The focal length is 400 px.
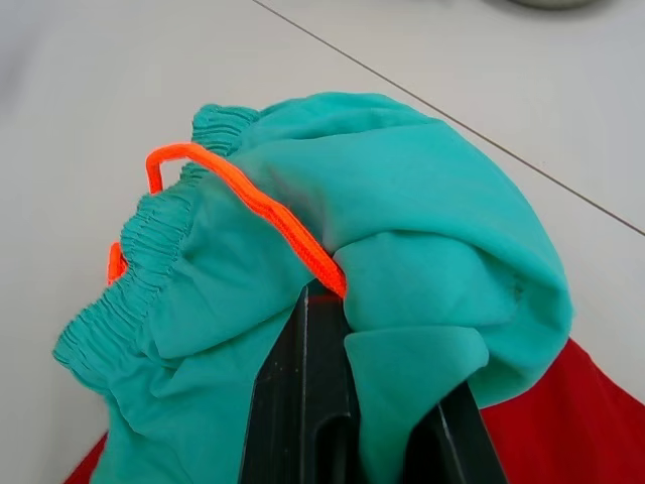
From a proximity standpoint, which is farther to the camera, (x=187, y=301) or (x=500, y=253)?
(x=187, y=301)

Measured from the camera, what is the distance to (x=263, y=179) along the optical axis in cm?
11.5

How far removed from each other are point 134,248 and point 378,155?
10.6 centimetres

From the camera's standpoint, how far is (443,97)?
11.88 inches

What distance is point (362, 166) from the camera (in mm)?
93

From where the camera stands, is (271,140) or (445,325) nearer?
(445,325)

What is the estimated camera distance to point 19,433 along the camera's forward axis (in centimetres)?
20.7

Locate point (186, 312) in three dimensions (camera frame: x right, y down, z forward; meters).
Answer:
(-0.045, 0.025, 0.132)

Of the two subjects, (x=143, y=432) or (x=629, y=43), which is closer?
(x=143, y=432)

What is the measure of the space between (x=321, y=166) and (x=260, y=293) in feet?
0.146

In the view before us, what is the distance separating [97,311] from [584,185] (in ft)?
0.942

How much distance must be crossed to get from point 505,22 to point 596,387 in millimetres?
300

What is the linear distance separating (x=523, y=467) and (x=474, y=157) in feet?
0.503

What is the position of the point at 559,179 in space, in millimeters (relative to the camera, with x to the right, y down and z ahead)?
(157, -38, 262)

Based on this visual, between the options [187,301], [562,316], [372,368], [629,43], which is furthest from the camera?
[629,43]

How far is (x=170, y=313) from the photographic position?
0.135 m

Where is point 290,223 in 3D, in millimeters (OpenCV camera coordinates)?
(-8, -3, 94)

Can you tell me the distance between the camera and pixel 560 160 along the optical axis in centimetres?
26.9

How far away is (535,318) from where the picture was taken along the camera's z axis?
3.27 inches

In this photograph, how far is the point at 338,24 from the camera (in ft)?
1.150

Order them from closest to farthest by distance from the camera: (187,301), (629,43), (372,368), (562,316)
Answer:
(372,368) → (562,316) → (187,301) → (629,43)

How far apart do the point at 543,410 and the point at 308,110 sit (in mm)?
176

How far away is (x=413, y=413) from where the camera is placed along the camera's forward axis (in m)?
0.057
